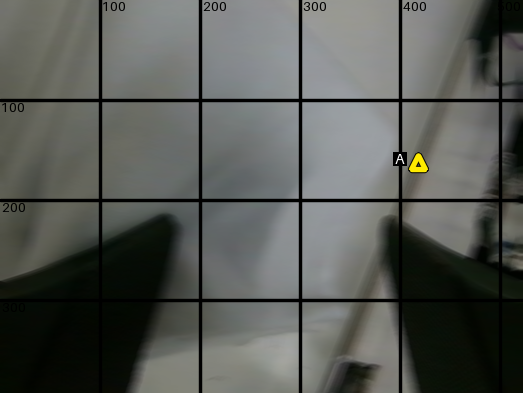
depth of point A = 0.403 m
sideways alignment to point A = Right 0.148 m
